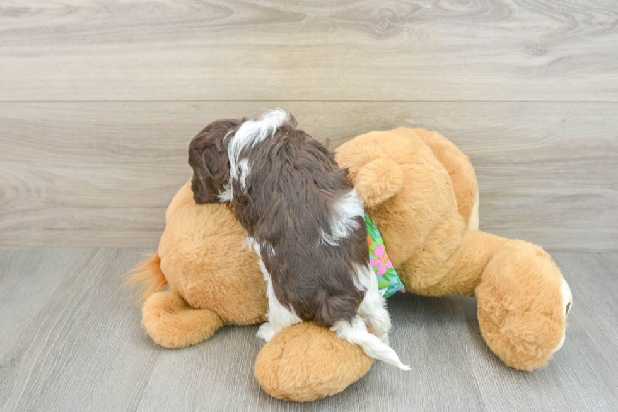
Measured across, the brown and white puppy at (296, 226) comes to 118 millimeters.
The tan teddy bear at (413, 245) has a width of 262 millimeters.
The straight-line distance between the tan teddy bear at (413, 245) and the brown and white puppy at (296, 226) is 151 millimeters.
